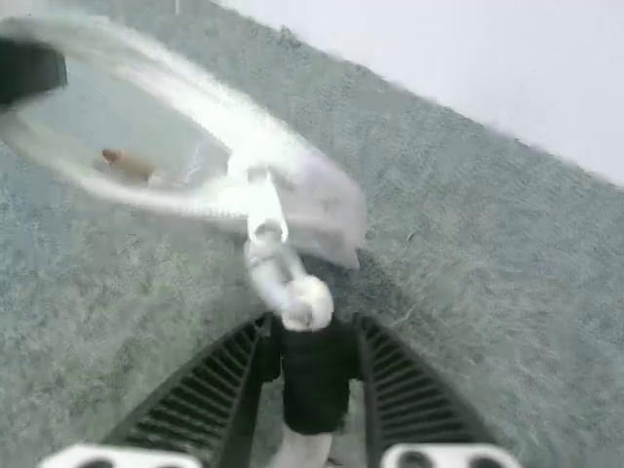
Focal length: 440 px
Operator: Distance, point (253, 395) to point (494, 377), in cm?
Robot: ~19.6 cm
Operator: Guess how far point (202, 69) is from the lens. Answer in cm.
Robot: I'd estimate 41.1 cm.
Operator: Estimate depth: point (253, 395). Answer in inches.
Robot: Roughly 4.2 in.
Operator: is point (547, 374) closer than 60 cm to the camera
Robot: yes
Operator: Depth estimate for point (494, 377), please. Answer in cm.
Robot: Somewhere near 25.7 cm.
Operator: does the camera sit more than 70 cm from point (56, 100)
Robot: no
